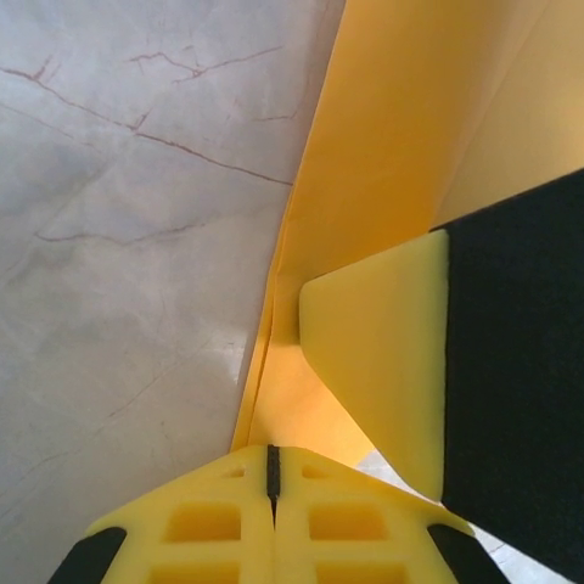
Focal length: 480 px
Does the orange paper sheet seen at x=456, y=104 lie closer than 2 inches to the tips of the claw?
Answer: No
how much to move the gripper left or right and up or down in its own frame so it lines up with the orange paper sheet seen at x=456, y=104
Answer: Right by 1.6 inches, then up by 2.5 inches
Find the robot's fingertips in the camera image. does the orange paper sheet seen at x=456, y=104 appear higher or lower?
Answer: Higher
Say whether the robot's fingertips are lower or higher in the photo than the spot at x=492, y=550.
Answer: Higher
